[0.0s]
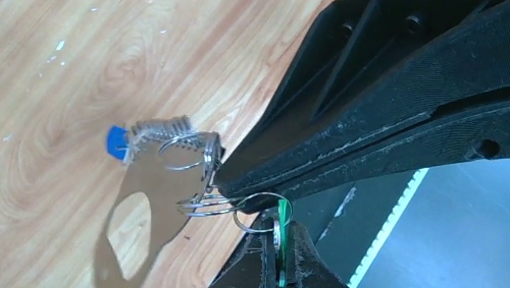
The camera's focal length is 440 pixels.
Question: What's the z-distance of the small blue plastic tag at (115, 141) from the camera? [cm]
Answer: Approx. 36.1 centimeters

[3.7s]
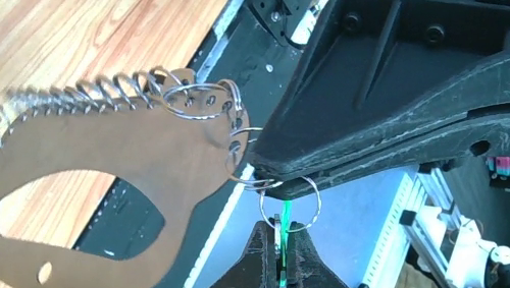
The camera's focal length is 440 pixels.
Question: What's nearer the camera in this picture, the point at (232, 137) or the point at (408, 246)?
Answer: The point at (232, 137)

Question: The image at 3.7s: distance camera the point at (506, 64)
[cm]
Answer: Approx. 12.8 centimeters

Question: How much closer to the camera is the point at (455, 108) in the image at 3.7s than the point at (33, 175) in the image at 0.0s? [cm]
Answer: 20.8 centimeters

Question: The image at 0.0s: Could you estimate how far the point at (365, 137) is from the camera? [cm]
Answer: Approx. 12.3 centimeters

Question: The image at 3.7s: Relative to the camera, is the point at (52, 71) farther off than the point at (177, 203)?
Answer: Yes

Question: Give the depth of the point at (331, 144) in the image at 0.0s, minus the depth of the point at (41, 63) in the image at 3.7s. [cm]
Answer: -19.9 centimeters

